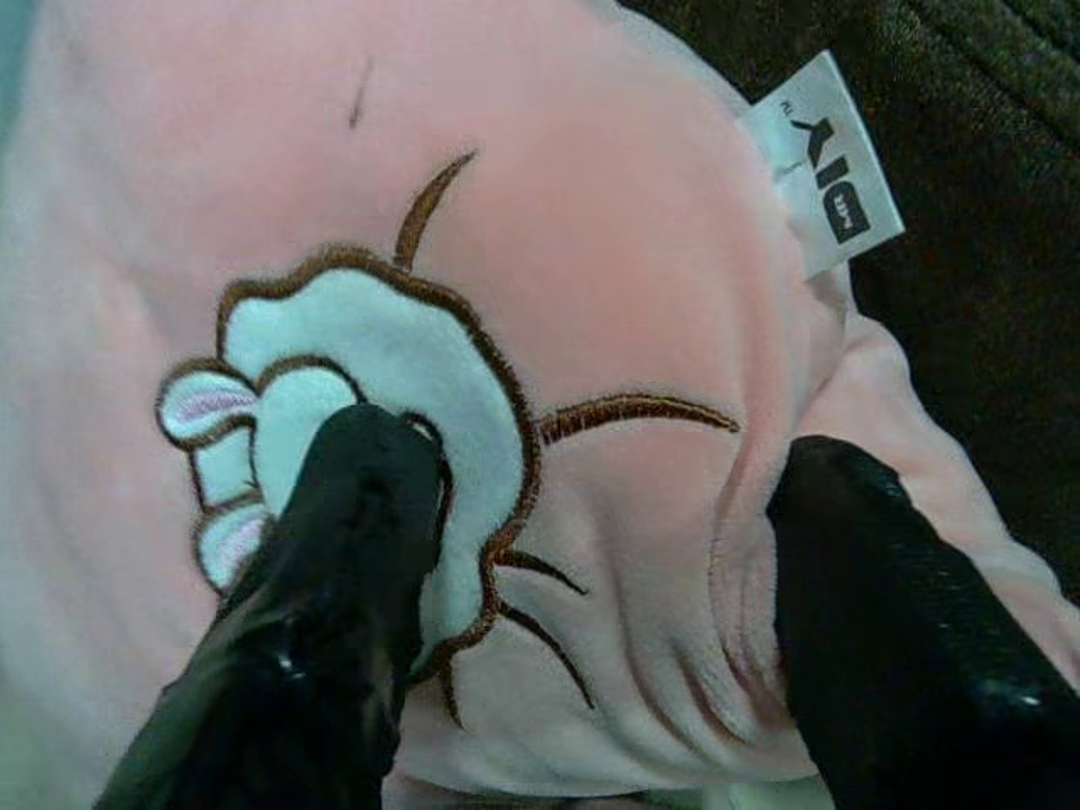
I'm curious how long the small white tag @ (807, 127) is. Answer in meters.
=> 0.026
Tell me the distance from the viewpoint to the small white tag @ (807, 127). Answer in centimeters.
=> 9.7
